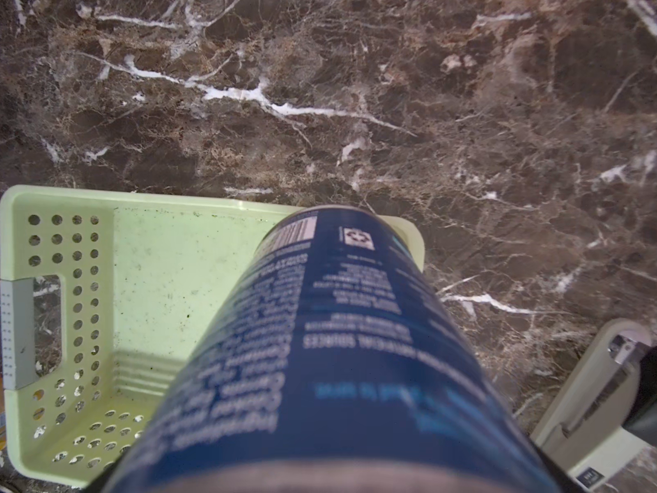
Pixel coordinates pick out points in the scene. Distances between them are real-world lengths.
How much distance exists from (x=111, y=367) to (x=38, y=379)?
6.8cm

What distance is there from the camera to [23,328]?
0.202 meters

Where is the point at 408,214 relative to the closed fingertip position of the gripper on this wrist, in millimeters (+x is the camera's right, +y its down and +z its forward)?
(73, -78, 156)

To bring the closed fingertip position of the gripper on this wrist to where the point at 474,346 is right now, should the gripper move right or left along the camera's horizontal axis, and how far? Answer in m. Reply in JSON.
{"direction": "right", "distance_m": 0.136}

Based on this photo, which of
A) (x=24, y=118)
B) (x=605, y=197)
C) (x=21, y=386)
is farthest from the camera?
(x=24, y=118)

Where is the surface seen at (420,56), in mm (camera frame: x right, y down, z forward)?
(79, -152, 239)

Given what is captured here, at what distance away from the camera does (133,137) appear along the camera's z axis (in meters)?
0.267

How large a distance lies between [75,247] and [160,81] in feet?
0.527

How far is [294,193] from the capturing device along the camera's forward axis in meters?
0.258

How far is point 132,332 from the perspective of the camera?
28.2 cm

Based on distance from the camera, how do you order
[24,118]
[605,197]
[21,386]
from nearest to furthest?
1. [21,386]
2. [605,197]
3. [24,118]

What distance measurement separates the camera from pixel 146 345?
28.2 cm

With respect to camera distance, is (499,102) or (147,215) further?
(147,215)

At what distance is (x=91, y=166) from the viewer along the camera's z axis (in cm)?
27.3

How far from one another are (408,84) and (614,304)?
253 mm

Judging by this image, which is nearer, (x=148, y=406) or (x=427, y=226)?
(x=427, y=226)

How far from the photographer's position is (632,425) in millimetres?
199

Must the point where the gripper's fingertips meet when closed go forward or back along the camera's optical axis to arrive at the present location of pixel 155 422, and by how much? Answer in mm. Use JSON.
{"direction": "back", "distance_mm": 42}

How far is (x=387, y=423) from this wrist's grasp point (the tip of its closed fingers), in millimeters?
57

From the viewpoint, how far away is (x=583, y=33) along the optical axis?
0.227 m

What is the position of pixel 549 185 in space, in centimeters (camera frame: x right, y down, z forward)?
(18.9, -4.8, 23.9)

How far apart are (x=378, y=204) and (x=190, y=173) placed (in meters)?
0.181

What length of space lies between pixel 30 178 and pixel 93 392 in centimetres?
21.4

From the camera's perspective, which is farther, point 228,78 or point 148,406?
point 148,406

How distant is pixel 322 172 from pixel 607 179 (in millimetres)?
240

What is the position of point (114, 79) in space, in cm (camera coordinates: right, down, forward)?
(-20.7, -15.0, 26.4)

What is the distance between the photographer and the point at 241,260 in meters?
0.265
